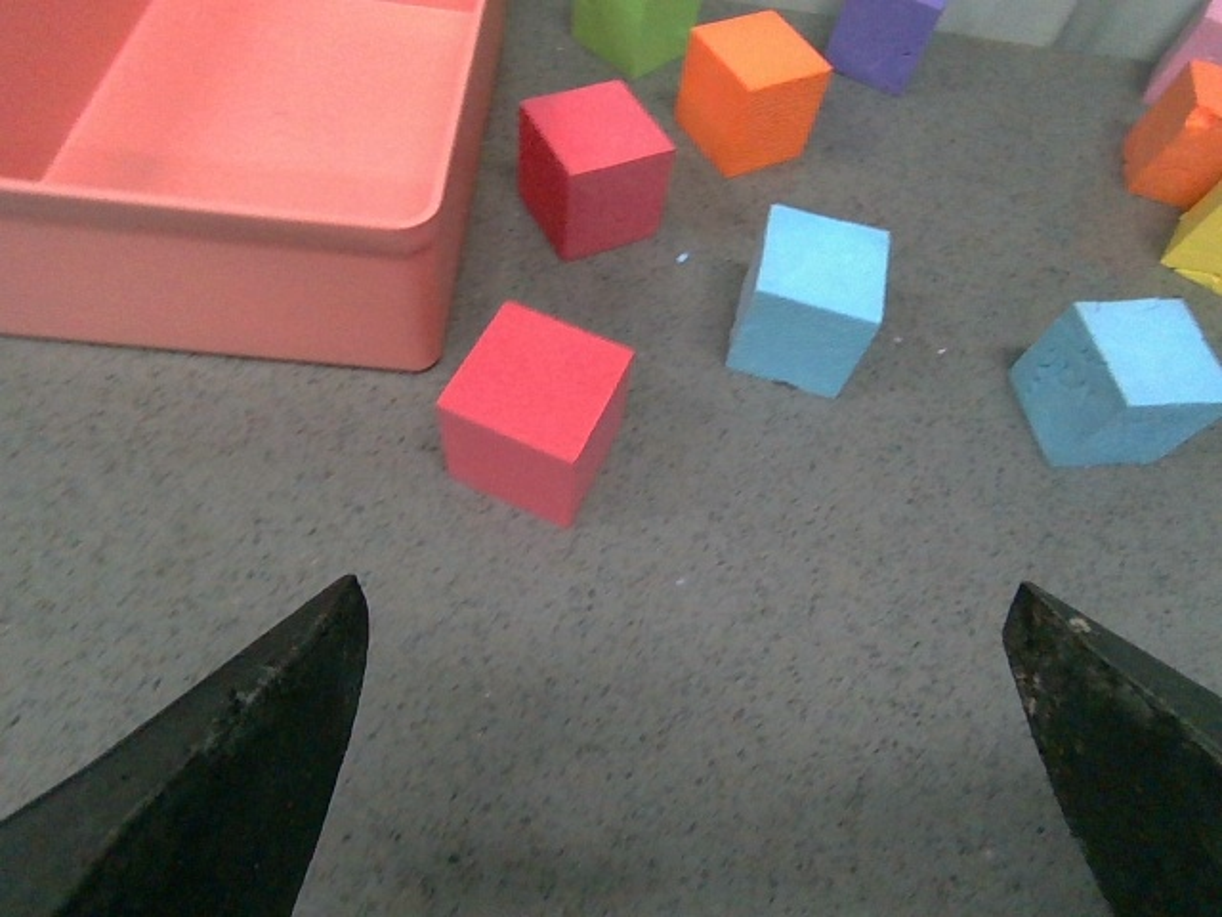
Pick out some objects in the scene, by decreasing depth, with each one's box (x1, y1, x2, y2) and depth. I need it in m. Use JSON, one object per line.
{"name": "purple cube", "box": [825, 0, 947, 96], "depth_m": 0.509}
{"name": "orange cube", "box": [1125, 61, 1222, 210], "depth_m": 0.478}
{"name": "pink plastic bin", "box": [0, 0, 504, 371], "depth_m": 0.420}
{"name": "orange cube", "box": [676, 10, 832, 178], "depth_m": 0.412}
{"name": "pink cube", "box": [517, 80, 676, 260], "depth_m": 0.366}
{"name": "light blue cube", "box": [726, 204, 890, 397], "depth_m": 0.338}
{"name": "light blue cube", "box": [1010, 298, 1222, 466], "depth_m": 0.334}
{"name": "pink cube", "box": [437, 302, 634, 527], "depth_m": 0.288}

